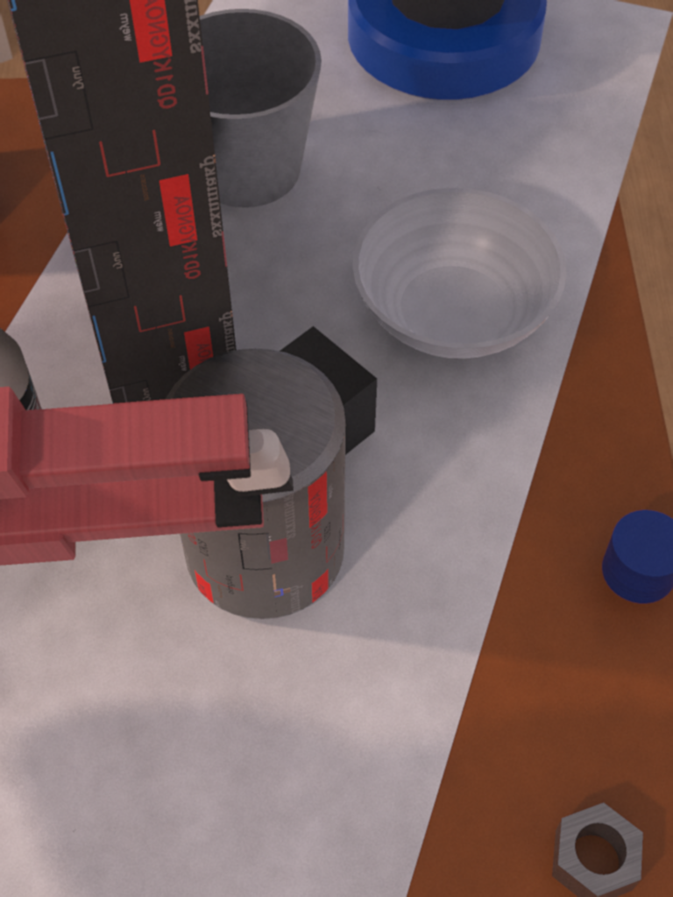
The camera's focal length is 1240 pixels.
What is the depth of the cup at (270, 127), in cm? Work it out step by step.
Physical size ≈ 10.2 cm
Endpoints: (257, 9), (278, 199)
Size in pixels = √((278 − 257)² + (199 − 9)²) = 191 px
Depth = focal length × physical size ÷ size in pixels = 1240 × 10.2 ÷ 191 = 66.2 cm
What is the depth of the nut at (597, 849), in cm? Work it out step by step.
Physical size ≈ 3.4 cm
Endpoints: (555, 848), (641, 851)
Size in pixels = √((641 − 555)² + (851 − 848)²) = 86 px
Depth = focal length × physical size ÷ size in pixels = 1240 × 3.4 ÷ 86 = 49.0 cm
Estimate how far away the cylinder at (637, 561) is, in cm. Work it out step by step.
Physical size ≈ 4.1 cm
Endpoints: (637, 511), (637, 602)
Size in pixels = 602 − 511 = 91 px
Depth = focal length × physical size ÷ size in pixels = 1240 × 4.1 ÷ 91 = 55.9 cm
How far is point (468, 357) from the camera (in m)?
0.620
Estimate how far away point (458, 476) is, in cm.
60.5
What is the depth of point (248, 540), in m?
0.499
